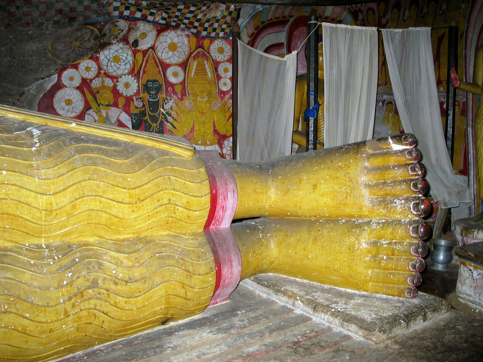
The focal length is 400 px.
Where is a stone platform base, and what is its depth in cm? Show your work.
Location: (350, 306)
Endpoints: (240, 283), (448, 310)
Size in the image = √((448 − 240)² + (310 − 283)²) = 210 px
Real size ≈ 115.0 cm
Distance = focal length × real size ÷ size in the image = 400 × 115.0 ÷ 210 = 219.0 cm
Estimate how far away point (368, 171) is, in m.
2.222
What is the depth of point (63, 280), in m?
1.888
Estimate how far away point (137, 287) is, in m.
1.983
